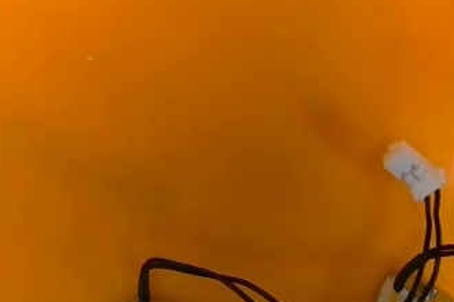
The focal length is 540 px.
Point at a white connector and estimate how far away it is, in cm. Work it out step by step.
Location: (415, 171)
Edge pixels: (392, 147), (435, 192)
Span in pixels = sqrt((435 - 392)^2 + (192 - 147)^2) = 62 px
True span: about 1.0 cm
Depth = focal length * true span / span in pixels = 540 * 1.0 / 62 = 8.7 cm
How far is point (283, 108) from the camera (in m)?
0.091
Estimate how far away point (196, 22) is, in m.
0.087
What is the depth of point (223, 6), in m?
0.086
